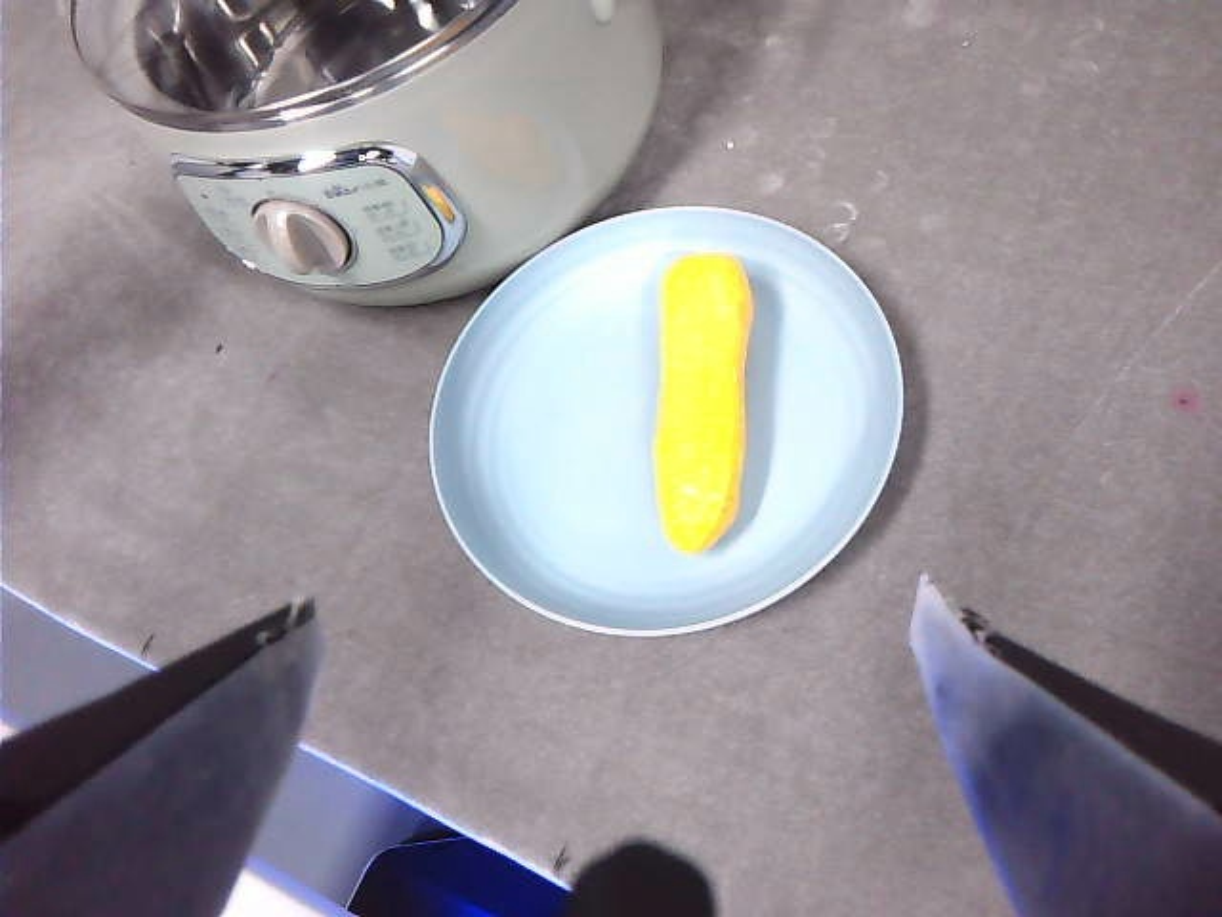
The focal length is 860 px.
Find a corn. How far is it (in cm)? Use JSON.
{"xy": [701, 402], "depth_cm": 34.1}
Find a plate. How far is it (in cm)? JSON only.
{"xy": [556, 440], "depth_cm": 38.5}
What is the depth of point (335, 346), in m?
0.44
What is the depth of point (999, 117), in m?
0.41
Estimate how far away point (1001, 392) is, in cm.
35.2
